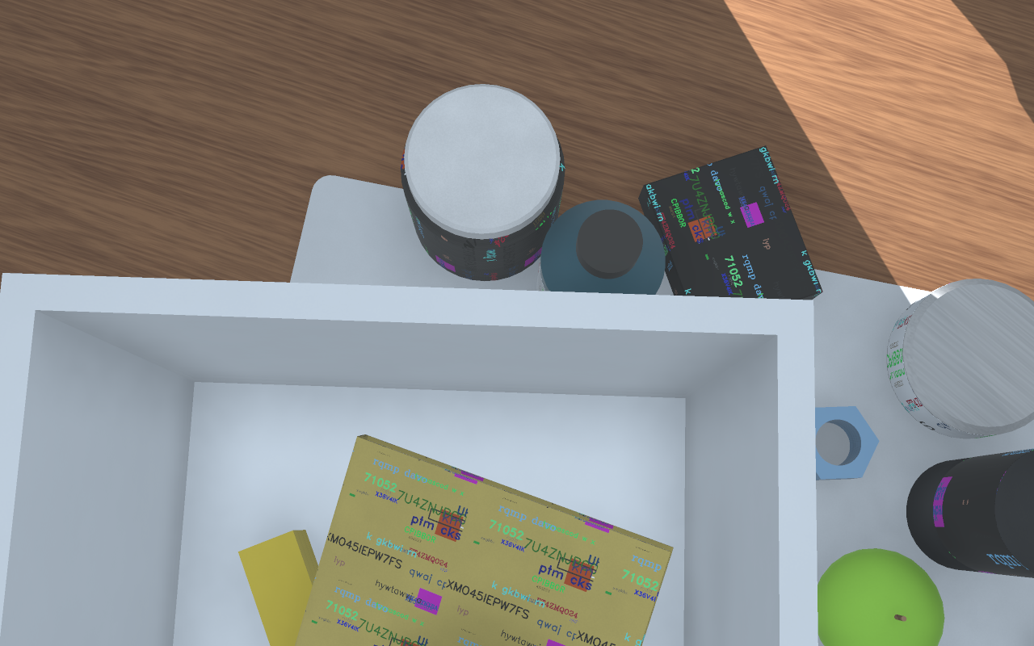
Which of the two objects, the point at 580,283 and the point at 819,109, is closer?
the point at 580,283

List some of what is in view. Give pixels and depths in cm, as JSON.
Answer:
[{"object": "bottle", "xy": [602, 251], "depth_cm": 51.9}, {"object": "box", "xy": [730, 231], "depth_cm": 62.3}]

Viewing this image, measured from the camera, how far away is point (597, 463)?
0.625m

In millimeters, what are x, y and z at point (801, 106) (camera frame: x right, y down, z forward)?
(167, -127, 667)

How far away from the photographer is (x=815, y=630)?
40.0cm

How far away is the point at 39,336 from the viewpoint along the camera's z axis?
42.2cm

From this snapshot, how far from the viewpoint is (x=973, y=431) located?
601mm

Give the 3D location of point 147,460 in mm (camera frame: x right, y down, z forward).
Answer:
(-180, 67, 553)

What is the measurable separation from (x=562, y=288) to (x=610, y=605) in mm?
150

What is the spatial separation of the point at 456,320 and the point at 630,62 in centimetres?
30.9

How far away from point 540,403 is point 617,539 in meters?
0.134

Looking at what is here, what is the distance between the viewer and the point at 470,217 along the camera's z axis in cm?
54.7

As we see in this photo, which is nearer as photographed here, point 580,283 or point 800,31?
point 580,283

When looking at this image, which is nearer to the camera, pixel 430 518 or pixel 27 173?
pixel 430 518

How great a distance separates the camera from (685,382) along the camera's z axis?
563mm

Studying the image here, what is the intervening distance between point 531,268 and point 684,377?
13.7 cm

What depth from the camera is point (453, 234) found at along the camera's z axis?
1.844 ft

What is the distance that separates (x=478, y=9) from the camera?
2.216 ft
